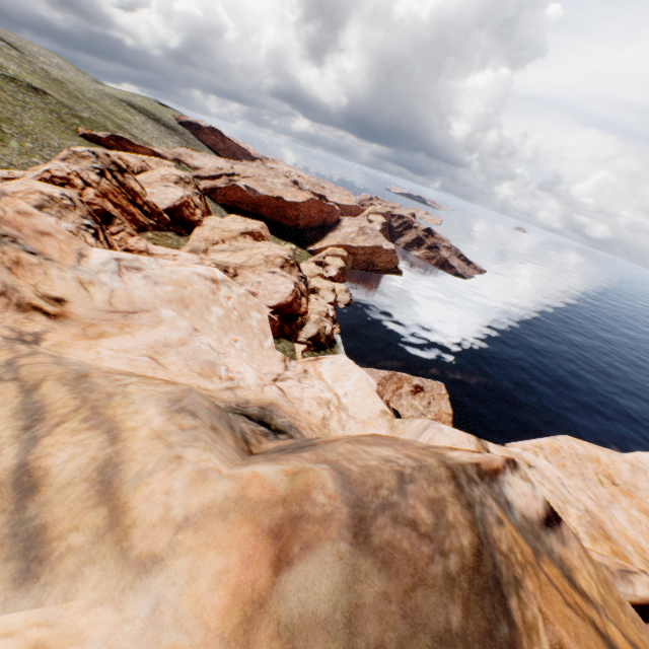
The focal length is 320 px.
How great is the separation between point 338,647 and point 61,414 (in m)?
4.48

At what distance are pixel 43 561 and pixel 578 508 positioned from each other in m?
12.7

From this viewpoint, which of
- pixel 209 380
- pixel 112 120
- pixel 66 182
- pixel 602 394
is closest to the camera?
pixel 209 380

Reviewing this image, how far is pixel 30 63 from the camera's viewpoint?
227 feet

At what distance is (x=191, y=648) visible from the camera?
2.55 m

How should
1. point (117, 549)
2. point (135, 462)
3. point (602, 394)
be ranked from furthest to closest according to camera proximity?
point (602, 394) > point (135, 462) > point (117, 549)

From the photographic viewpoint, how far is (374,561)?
3.34 m

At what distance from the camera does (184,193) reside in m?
53.8

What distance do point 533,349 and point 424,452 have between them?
3207 inches

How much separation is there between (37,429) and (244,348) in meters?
10.1

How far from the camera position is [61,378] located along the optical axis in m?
5.37

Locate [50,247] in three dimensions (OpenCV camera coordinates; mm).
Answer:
(-8678, -2422, 10266)

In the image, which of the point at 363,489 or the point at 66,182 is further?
the point at 66,182

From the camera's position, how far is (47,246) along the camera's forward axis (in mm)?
10195

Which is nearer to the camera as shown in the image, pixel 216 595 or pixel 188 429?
pixel 216 595

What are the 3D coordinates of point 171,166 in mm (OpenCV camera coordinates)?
(-32599, -33682, 69312)

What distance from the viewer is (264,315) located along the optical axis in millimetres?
17281

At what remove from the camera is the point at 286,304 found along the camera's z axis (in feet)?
144

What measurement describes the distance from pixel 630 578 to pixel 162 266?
54.2ft

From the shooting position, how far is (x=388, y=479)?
4.26 meters

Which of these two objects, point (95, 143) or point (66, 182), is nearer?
point (66, 182)

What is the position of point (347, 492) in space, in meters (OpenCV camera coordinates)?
(0.28, 2.06, 3.98)

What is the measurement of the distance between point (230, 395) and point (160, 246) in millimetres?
40544
